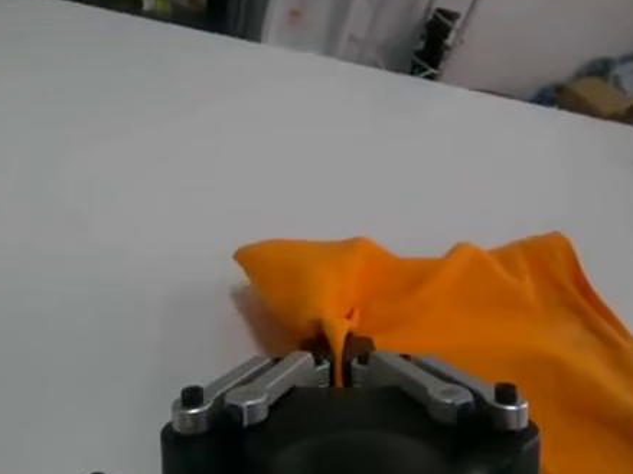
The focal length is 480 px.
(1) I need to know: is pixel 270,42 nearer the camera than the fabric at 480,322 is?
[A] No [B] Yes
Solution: A
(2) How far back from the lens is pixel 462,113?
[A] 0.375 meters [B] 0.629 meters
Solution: B
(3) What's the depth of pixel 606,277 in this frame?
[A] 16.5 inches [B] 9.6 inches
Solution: A
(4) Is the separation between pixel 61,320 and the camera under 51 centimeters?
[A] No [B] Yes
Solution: B
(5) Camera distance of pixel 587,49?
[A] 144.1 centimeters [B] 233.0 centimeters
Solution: B
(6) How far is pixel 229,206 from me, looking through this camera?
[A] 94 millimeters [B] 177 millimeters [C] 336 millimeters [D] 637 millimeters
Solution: C
